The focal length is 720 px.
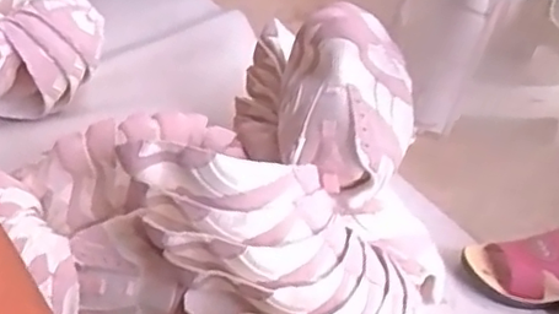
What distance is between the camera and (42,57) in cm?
103.6

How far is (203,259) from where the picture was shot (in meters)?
0.714

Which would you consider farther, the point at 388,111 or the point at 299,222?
the point at 388,111

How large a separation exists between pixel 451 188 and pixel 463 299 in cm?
21.8

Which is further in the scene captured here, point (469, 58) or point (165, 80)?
point (165, 80)

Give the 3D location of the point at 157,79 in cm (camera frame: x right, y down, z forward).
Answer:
(-20.8, -13.3, 120.9)

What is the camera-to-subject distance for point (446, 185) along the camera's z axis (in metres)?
1.117

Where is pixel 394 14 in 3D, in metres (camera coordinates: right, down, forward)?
(0.192, -0.241, 1.222)

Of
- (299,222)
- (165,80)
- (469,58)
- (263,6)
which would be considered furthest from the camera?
(263,6)

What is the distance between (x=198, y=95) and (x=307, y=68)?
0.352 metres

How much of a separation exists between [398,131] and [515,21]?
2.070 ft

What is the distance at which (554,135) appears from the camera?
1176 mm

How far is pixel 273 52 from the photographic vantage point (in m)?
0.959

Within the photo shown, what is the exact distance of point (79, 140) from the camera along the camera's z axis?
81.4cm

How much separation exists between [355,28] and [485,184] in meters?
0.416

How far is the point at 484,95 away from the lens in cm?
114.0

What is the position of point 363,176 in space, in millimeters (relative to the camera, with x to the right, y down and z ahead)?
(90, 20, 799)

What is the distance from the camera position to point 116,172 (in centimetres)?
82.3

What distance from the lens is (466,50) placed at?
3.530ft

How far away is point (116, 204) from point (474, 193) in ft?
1.793

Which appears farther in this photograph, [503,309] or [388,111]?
[503,309]

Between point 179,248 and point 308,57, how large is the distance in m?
0.295

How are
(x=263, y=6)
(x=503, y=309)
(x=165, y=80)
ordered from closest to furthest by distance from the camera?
1. (x=503, y=309)
2. (x=165, y=80)
3. (x=263, y=6)
